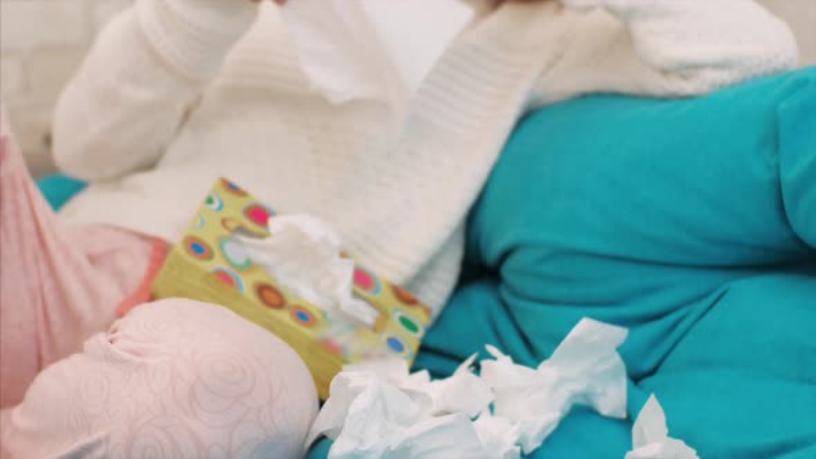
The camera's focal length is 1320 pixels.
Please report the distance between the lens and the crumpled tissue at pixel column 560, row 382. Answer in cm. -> Roughly 108cm.
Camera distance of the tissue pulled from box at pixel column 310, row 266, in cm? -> Roughly 114cm.
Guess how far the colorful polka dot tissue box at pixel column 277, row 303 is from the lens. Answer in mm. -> Roughly 1095mm.
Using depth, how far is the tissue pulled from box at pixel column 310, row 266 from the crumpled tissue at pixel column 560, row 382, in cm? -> Roughly 24cm.
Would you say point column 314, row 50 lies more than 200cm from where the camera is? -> No.
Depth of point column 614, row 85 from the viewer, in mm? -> Roughly 1207mm.
